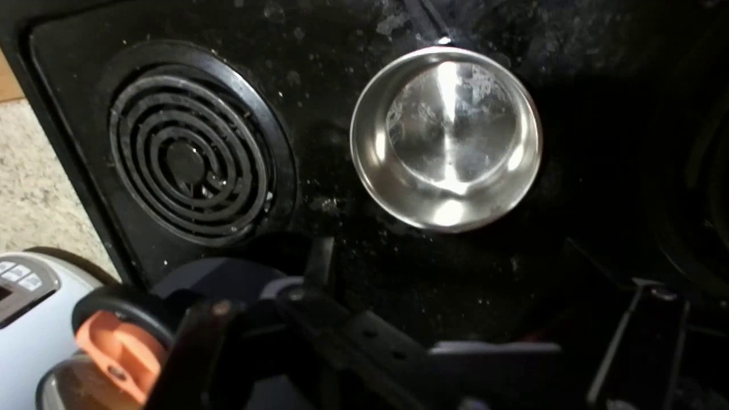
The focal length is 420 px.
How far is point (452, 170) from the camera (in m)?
0.292
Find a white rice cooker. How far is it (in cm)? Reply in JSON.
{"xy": [39, 336], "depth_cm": 44.2}
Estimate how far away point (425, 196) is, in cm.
29.4
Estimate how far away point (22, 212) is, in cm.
51.0
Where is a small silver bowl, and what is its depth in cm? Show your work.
Location: (446, 136)
Edge pixels: (407, 53), (485, 225)
Apparent size = sqrt((485 - 407)^2 + (225 - 53)^2) = 189 px
Real size: about 11.5 cm
Depth = focal length * real size / apparent size = 420 * 11.5 / 189 = 25.6 cm
